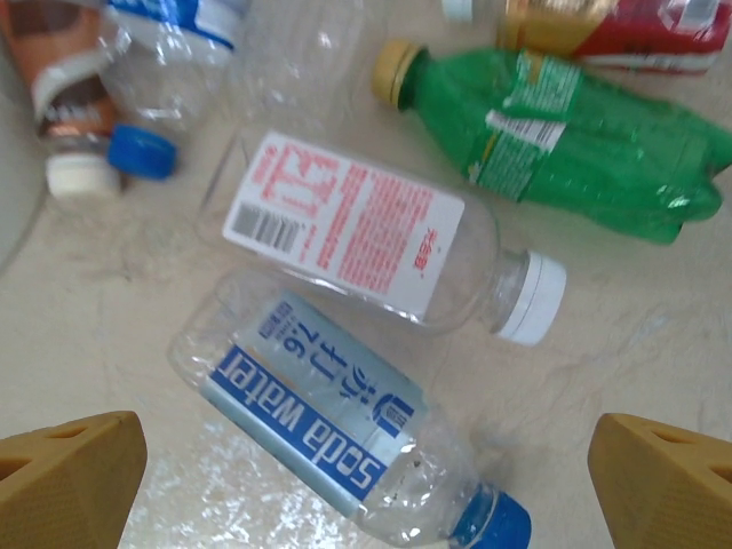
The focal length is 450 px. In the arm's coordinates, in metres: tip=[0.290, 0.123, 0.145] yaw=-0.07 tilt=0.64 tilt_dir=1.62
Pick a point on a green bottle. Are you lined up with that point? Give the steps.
Green bottle: pixel (534, 130)
Spot straight below the gripper: (385, 394)
Error right in the picture: about 0.062 m
Error up in the picture: about 0.106 m
Picture right, in the arm's axes = (cos(yaw), sin(yaw)) = (cos(-0.07), sin(-0.07)) = (0.998, -0.070)
Picture up, in the arm's axes = (-sin(yaw), cos(yaw)) = (0.070, 0.998)
Move = error right * picture right + error up * picture up = 0.062 * (0.998, -0.070) + 0.106 * (0.070, 0.998) = (0.069, 0.101) m
Goal = tip + move = (0.290, 0.123) + (0.069, 0.101) = (0.359, 0.224) m
Distance to move = sqrt(0.069^2 + 0.101^2) = 0.122 m
Lined up (within 0.02 m)? 0.122 >= 0.02, so no
